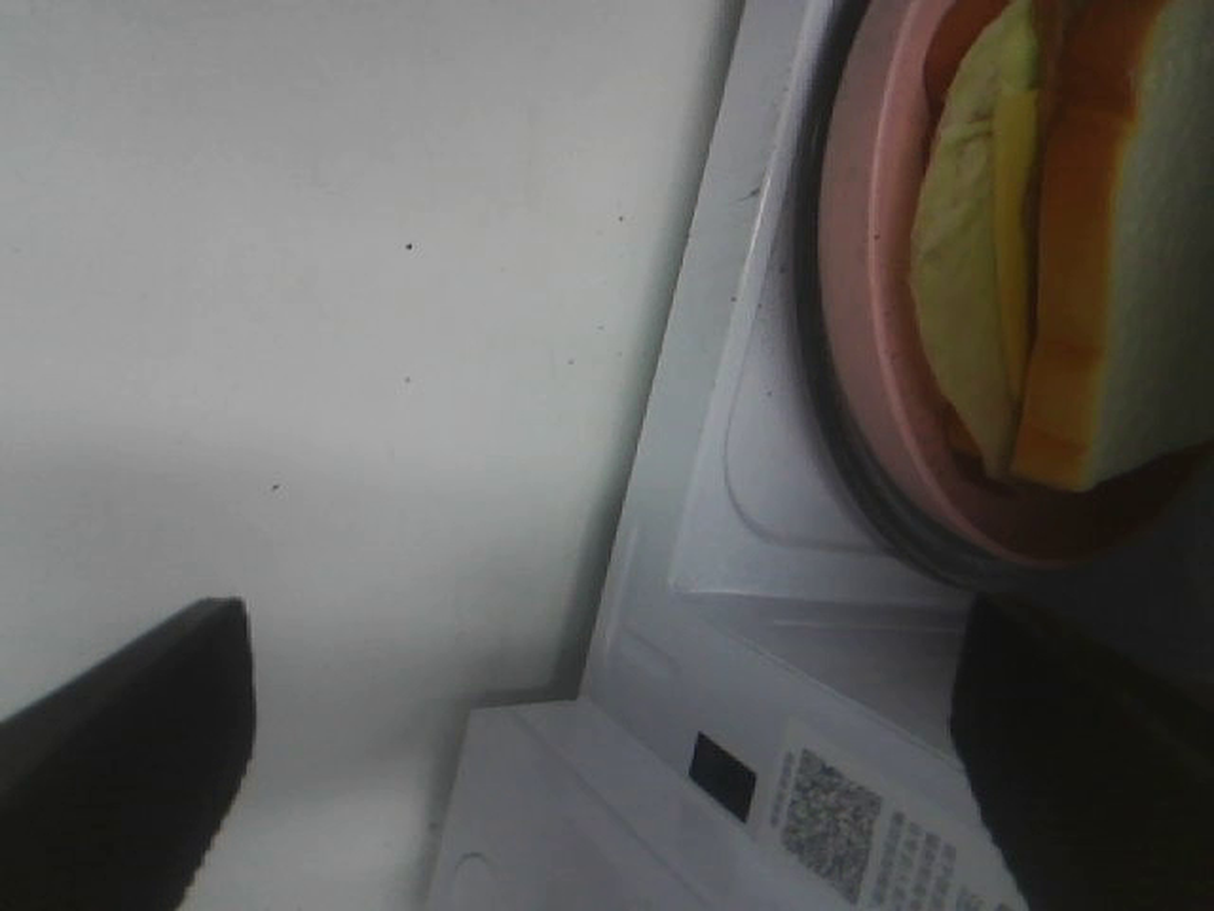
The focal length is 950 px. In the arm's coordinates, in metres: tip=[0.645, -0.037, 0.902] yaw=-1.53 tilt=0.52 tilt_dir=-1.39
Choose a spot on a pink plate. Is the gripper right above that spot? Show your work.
Pink plate: pixel (1027, 522)
Where the gripper would land: (305, 392)
Error right in the image ≈ 0.187 m
Error up in the image ≈ -0.045 m
Image right, in the arm's axes = (cos(yaw), sin(yaw)) = (cos(-1.53), sin(-1.53)) = (0.041, -0.999)
Image up, in the arm's axes = (-sin(yaw), cos(yaw)) = (0.999, 0.041)
Move = error right × image right + error up × image up = 0.187 × (0.041, -0.999) + (-0.045) × (0.999, 0.041) = (-0.037, -0.189) m
Target = tip + move = (0.645, -0.037) + (-0.037, -0.189) = (0.608, -0.226) m
Distance to move = √((-0.037)² + (-0.189)²) = 0.193 m
Lined up (within 0.02 m)? 0.193 ≥ 0.02, so no
